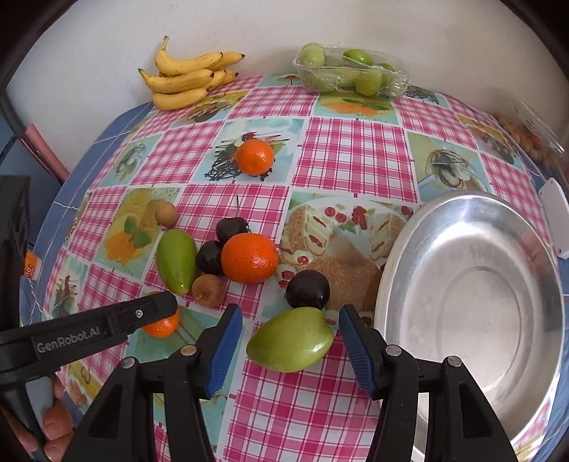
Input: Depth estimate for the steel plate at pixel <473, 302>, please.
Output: 132 millimeters.
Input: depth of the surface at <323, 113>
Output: 249 millimeters.
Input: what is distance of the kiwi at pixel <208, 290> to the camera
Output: 150 millimeters.
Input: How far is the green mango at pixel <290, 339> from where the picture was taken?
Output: 110 millimeters.
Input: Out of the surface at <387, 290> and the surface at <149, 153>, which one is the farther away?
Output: The surface at <149, 153>.
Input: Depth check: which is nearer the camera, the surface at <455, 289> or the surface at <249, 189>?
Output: The surface at <455, 289>.
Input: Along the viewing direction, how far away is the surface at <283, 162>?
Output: 220 millimeters.
